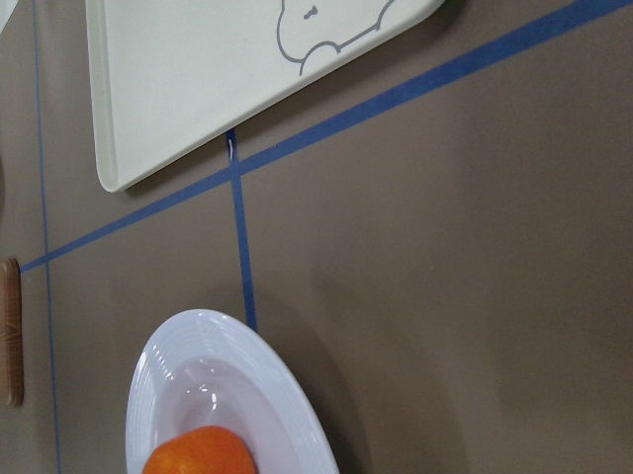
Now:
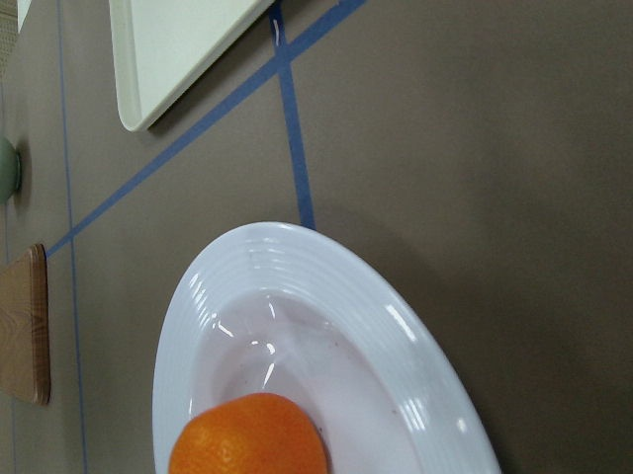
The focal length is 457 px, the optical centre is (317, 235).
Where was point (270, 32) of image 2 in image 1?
[226, 147]
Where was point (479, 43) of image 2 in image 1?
[361, 210]
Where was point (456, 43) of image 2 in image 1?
[348, 204]
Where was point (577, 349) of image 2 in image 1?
[404, 419]
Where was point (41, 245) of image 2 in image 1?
[15, 261]
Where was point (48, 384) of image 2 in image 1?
[21, 389]
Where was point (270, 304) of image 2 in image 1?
[216, 365]
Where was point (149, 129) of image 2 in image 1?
[125, 190]
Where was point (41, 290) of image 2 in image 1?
[14, 303]
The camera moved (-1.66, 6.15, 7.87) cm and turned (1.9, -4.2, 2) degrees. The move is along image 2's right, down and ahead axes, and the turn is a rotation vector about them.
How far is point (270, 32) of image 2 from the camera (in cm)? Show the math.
Match in image 1: (226, 147)
Lens distortion: small
Without the rotation = (226, 147) rotated by (-1.9, 4.2, -2) degrees = (258, 166)
Shift in y = 166 - 32 = 134 px
Pixels from centre = 166 - 235 = -69 px
Depth = (focal length · move down - pixels from centre · move ahead) / shift = (457 · 6.15 - (-69) · 7.87) / 134 = (2810.55 - (-543.03)) / 134 = 3353.58 / 134 = 25.0 cm
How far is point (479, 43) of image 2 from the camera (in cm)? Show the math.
Match in image 1: (361, 210)
Lens distortion: small
Without the rotation = (361, 210) rotated by (-1.9, 4.2, -2) degrees = (394, 223)
Shift in y = 223 - 43 = 180 px
Pixels from centre = 223 - 235 = -12 px
Depth = (focal length · move down - pixels from centre · move ahead) / shift = (457 · 6.15 - (-12) · 7.87) / 180 = (2810.55 - (-94.44)) / 180 = 2904.99 / 180 = 16.1 cm
